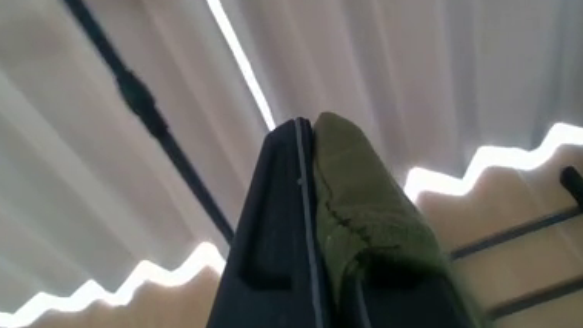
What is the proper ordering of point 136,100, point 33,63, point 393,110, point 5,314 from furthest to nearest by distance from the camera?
1. point 5,314
2. point 393,110
3. point 33,63
4. point 136,100

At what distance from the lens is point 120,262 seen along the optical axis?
4.304ft

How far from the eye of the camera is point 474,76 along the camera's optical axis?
105.5cm

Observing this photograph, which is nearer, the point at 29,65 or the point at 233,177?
the point at 29,65

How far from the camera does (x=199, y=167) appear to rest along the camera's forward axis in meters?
1.091

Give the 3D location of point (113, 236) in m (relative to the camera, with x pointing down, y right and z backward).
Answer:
(0.181, -0.448, -1.238)

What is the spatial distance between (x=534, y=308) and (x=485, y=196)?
0.290 metres

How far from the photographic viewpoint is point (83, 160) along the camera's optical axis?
1.036 metres

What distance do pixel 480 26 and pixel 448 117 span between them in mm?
206

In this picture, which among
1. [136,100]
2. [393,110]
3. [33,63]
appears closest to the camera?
[136,100]

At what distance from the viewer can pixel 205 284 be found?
130.2cm

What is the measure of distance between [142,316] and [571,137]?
3.818 feet

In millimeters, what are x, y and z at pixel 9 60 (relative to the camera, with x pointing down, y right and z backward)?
(-181, -494, -851)

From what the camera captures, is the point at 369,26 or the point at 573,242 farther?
the point at 573,242

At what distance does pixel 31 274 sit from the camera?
50.40 inches

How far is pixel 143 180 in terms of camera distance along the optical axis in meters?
1.115

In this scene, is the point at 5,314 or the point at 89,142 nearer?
the point at 89,142

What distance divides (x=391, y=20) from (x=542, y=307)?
0.662 metres

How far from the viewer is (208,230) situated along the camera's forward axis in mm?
1236

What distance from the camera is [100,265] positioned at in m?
1.296

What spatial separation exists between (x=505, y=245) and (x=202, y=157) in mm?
709

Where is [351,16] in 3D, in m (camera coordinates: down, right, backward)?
(-0.262, 0.106, -0.883)

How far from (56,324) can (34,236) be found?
316 millimetres
